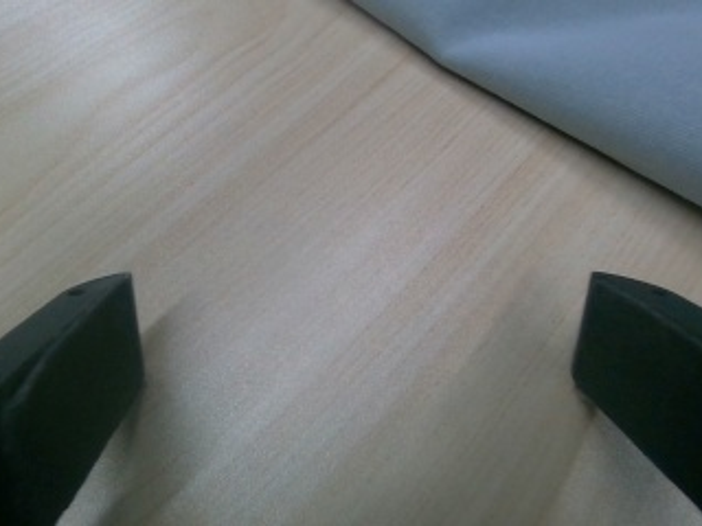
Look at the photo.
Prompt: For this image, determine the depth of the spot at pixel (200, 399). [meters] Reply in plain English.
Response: The distance between the camera and the spot at pixel (200, 399) comes out to 0.094 m.

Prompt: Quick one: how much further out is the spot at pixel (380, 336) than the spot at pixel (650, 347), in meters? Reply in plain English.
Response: Seen from the camera, the spot at pixel (380, 336) lies further off than the spot at pixel (650, 347) by about 0.030 m.

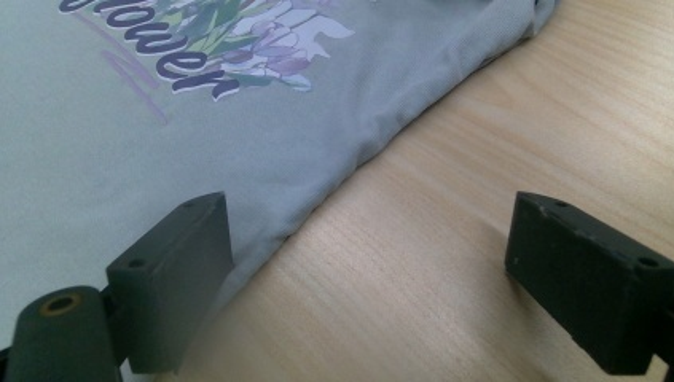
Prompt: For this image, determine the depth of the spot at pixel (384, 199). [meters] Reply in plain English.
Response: The distance between the camera and the spot at pixel (384, 199) comes out to 0.112 m.

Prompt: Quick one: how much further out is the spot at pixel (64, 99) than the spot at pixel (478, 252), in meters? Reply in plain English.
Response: Seen from the camera, the spot at pixel (64, 99) lies further off than the spot at pixel (478, 252) by about 0.032 m.

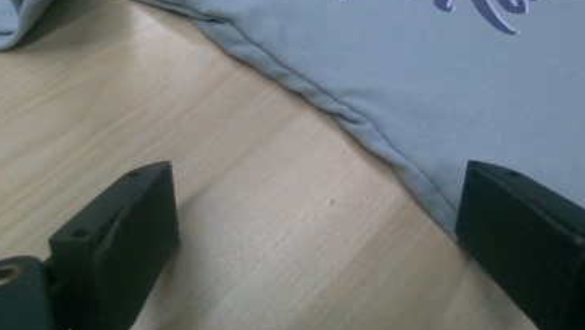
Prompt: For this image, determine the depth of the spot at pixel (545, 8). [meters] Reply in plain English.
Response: The distance between the camera and the spot at pixel (545, 8) comes out to 0.149 m.

